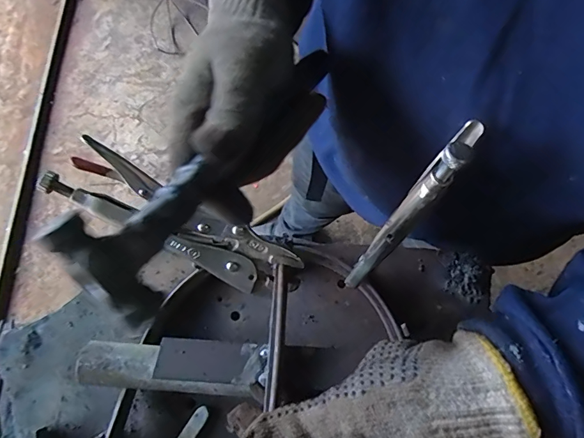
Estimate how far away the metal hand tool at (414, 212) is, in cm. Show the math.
Opposite edges: (481, 123), (350, 288)
True span across the line of sight ≈ 13.3 cm
Span in the image = sqrt((481 - 350)^2 + (288 - 123)^2) = 211 px
Focal length ≈ 420 px
Depth = focal length * true span / span in the image = 420 * 13.3 / 211 = 26.5 cm
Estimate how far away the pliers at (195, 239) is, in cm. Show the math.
Opposite edges: (45, 171), (259, 279)
True span across the line of sight ≈ 16.6 cm
Span in the image = sqrt((259 - 45)^2 + (279 - 171)^2) = 240 px
Depth = focal length * true span / span in the image = 420 * 16.6 / 240 = 29.1 cm
